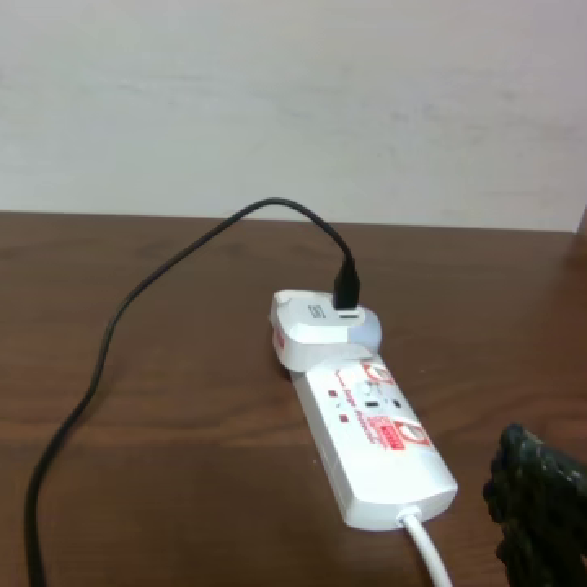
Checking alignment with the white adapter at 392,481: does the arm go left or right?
right
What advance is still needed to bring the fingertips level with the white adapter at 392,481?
0.139 m
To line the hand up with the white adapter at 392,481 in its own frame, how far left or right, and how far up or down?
0.092 m right / 0.134 m down
